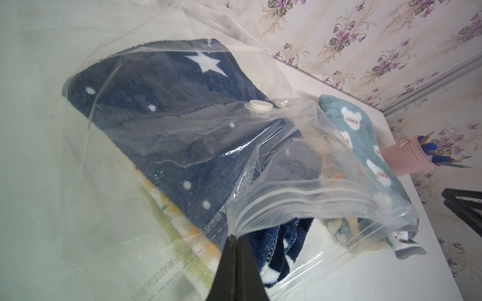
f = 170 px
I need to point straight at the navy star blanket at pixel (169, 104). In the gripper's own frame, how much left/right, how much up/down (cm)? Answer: 9.4 centimeters left; 3.4 centimeters up
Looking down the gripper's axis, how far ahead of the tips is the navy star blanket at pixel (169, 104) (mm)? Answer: Around 168 millimeters
